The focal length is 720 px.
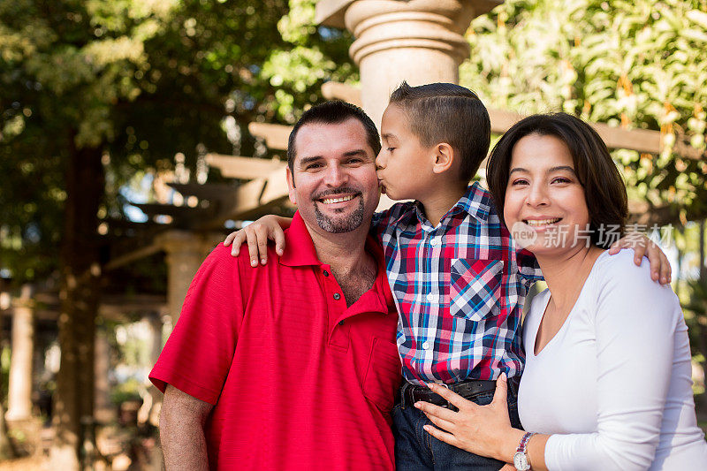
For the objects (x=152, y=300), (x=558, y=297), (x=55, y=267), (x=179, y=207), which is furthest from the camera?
(x=152, y=300)

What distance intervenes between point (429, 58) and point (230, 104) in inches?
329

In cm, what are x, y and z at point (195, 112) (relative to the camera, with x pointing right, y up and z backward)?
(-255, 199, -1159)

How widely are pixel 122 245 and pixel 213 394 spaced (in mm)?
9734

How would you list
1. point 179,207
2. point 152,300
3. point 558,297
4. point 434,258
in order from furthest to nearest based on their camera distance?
point 152,300 → point 179,207 → point 434,258 → point 558,297

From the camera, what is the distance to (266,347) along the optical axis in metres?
2.35

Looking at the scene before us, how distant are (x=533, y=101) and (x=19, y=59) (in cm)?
530

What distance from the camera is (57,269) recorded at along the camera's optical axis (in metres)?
13.2

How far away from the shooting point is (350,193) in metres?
2.53

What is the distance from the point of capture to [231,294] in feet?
7.82

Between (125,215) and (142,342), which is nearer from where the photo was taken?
(125,215)

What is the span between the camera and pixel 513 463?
6.79 ft

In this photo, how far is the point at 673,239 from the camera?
21.1ft

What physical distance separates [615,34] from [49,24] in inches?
271

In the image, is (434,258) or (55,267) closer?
(434,258)

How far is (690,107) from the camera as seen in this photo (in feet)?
15.4

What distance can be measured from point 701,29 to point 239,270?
11.4 feet

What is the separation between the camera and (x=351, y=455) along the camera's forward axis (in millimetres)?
2279

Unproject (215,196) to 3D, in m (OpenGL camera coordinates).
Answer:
(-1.54, 0.43, -8.00)

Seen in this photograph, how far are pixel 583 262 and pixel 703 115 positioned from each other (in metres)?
3.08

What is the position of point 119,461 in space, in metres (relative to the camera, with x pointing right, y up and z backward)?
(-4.81, -4.65, -14.73)

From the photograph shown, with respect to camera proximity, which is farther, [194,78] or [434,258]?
[194,78]

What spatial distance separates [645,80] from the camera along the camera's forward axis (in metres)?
5.02
